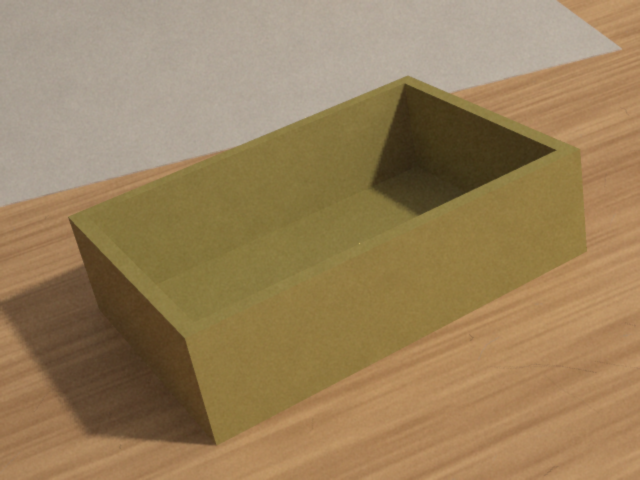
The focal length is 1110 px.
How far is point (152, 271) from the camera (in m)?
0.429
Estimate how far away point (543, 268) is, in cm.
39.5
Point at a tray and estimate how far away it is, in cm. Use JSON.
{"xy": [315, 216], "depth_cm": 45.6}
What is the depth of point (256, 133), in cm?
54.2
